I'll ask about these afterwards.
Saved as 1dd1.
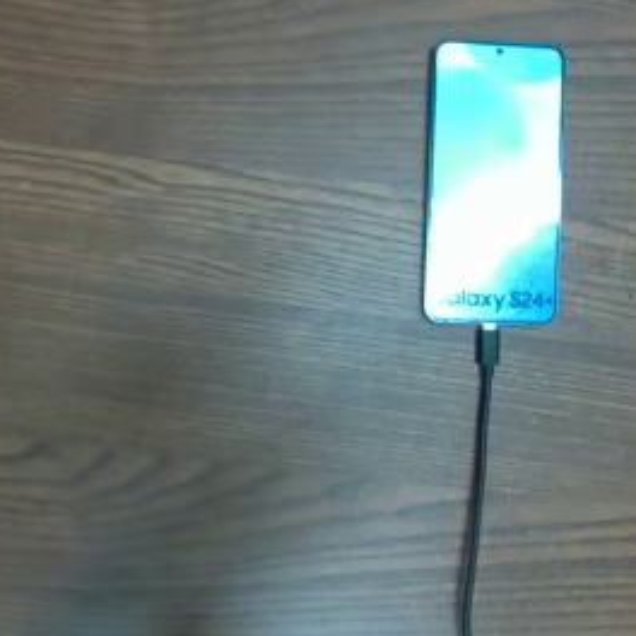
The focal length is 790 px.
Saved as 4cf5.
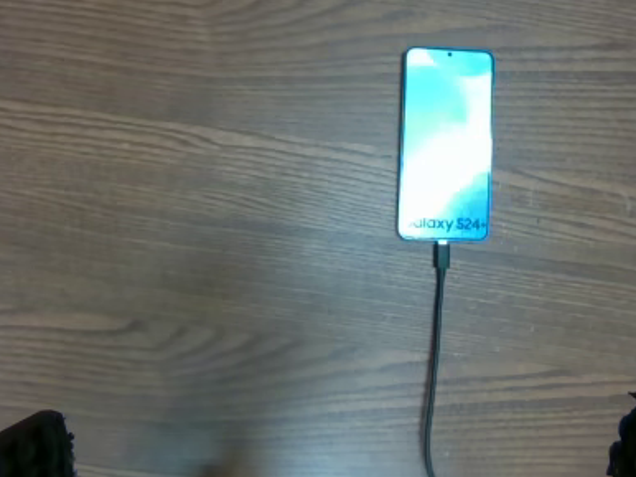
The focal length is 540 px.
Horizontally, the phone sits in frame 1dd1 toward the right.
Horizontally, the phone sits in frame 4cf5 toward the right.
